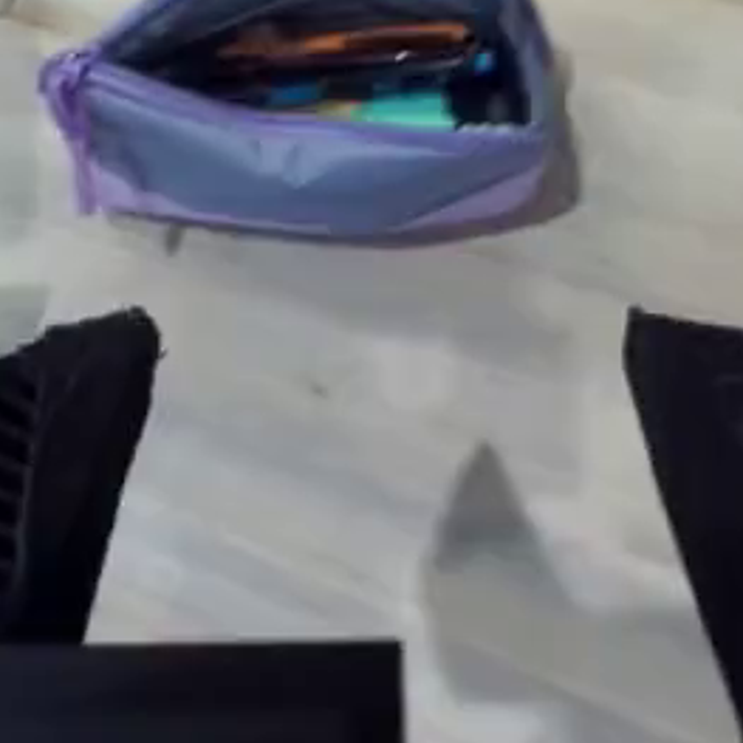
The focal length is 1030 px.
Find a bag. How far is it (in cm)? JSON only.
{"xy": [187, 156], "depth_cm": 39.5}
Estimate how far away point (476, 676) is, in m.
0.389
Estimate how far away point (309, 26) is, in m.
0.438
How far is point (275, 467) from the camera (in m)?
0.430
